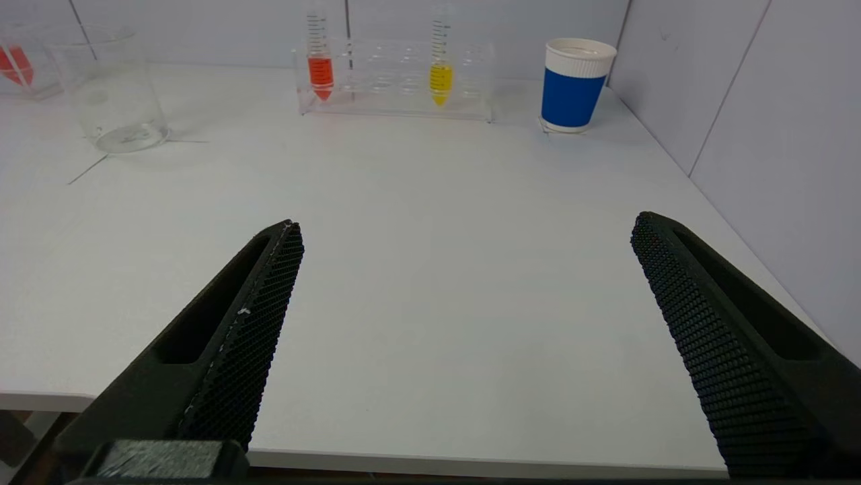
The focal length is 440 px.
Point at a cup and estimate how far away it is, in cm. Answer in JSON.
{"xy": [578, 61], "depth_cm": 46.0}
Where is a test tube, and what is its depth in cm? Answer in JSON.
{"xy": [315, 21], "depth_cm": 58.1}
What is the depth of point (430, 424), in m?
0.225
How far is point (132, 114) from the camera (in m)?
0.430
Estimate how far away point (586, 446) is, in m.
0.218
